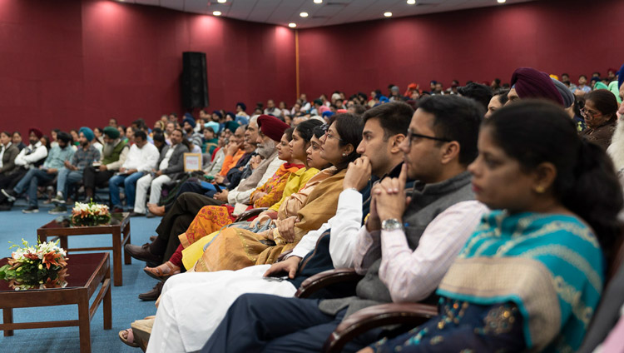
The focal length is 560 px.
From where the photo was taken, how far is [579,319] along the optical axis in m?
1.07

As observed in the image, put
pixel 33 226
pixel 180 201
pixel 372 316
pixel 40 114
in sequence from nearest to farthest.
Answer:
pixel 372 316 < pixel 180 201 < pixel 33 226 < pixel 40 114

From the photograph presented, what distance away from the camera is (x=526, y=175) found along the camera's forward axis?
1.14 m

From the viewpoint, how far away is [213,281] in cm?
205

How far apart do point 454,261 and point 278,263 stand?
1.05 meters

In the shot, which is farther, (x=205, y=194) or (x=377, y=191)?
(x=205, y=194)

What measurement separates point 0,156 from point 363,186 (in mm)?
9150

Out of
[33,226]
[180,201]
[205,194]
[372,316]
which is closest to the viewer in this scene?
[372,316]

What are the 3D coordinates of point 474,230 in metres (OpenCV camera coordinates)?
(0.41, 0.14, 1.41)

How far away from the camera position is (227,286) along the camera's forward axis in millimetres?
2029

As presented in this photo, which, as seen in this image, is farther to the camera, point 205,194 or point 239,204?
point 205,194

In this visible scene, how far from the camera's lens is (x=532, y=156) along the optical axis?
1123 millimetres

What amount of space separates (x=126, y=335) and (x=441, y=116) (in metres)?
1.71

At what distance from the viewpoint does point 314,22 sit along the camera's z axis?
653 inches

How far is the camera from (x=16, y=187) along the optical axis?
871 centimetres

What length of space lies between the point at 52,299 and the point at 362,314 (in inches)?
67.1

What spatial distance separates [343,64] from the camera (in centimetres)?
1714

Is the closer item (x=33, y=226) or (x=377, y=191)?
(x=377, y=191)

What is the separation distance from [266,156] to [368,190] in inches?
90.3

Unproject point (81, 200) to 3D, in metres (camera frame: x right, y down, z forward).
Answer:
(-3.63, 0.37, 8.80)

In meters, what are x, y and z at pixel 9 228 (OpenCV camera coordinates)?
(-3.73, 0.64, 6.89)

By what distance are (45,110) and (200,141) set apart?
4855 millimetres

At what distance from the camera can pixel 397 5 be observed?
1470 centimetres
